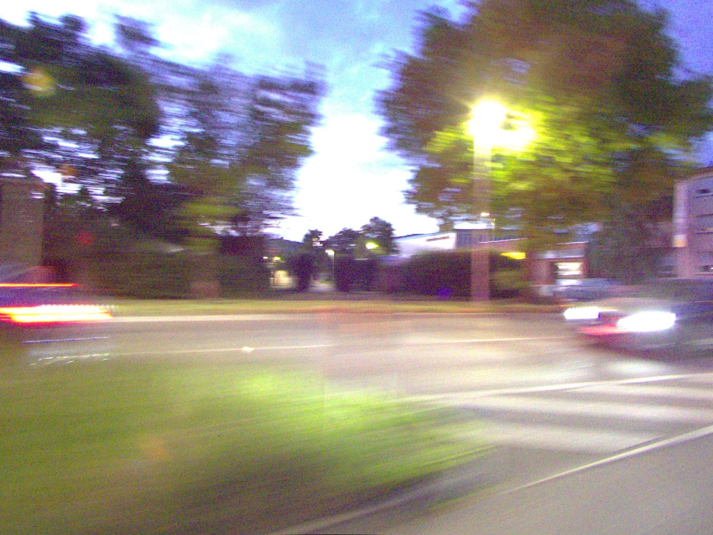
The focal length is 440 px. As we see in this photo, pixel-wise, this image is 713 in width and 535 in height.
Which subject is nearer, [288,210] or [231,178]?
[231,178]

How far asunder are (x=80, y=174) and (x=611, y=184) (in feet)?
78.9

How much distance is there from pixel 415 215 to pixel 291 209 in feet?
18.1

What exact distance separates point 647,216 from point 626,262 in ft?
12.3

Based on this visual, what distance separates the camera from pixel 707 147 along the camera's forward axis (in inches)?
554

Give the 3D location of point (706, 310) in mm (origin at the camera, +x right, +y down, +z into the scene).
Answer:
(6356, 757, 8307)

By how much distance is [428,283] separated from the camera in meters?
22.1

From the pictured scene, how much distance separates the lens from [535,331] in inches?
419

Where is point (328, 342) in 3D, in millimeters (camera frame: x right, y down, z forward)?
(-533, 1335, 8157)

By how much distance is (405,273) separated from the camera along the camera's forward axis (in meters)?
22.1

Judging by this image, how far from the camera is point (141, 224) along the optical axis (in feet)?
59.9

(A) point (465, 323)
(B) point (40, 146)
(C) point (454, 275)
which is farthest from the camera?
(C) point (454, 275)

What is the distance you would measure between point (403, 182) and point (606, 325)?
32.6 ft

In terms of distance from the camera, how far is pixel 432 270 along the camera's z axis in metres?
22.2

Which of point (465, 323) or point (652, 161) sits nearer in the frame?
point (465, 323)

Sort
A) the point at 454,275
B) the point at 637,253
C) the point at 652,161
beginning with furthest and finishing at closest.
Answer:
the point at 637,253 > the point at 454,275 > the point at 652,161

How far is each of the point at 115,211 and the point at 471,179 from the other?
14.6m

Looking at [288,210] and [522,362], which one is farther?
[288,210]

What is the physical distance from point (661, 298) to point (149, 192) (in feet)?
59.8

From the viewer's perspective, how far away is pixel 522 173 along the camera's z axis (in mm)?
15118

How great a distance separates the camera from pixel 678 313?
8.18 metres

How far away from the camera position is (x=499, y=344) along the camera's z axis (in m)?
8.56

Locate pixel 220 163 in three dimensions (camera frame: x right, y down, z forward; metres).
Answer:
(-3.56, -2.61, 11.33)
